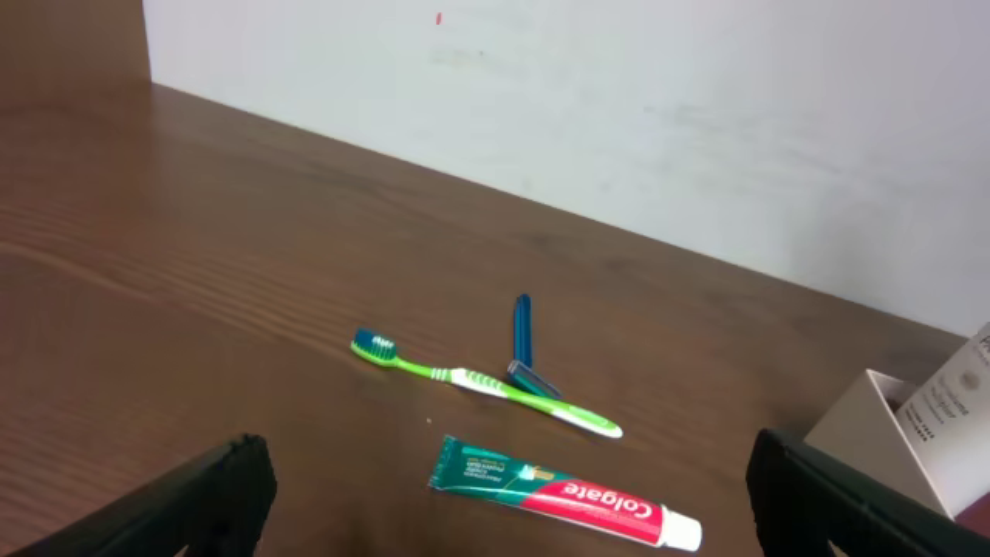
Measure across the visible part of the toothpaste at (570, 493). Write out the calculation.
Physical span ≈ 2.1 cm
Edges: (563, 518), (575, 478)
Span in pixels = √((575 − 563)² + (518 − 478)²) = 42 px
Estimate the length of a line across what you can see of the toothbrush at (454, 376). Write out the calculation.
Physical span ≈ 18.3 cm
Edges: (354, 340), (619, 437)
Span in pixels = √((619 − 354)² + (437 − 340)²) = 282 px
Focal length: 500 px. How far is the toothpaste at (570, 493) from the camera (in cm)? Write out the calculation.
Depth = focal length × physical span / span in pixels = 500 × 2.1 / 42 = 25.0 cm
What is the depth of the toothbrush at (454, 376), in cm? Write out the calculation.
Depth = focal length × physical span / span in pixels = 500 × 18.3 / 282 = 32.4 cm
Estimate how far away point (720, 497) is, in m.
0.309
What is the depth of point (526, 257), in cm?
49.7
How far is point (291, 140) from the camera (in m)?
0.591
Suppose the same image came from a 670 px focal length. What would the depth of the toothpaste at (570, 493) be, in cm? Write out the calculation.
Depth = focal length × physical span / span in pixels = 670 × 2.1 / 42 = 33.5 cm
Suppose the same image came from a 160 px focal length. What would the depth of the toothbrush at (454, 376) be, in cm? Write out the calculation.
Depth = focal length × physical span / span in pixels = 160 × 18.3 / 282 = 10.4 cm
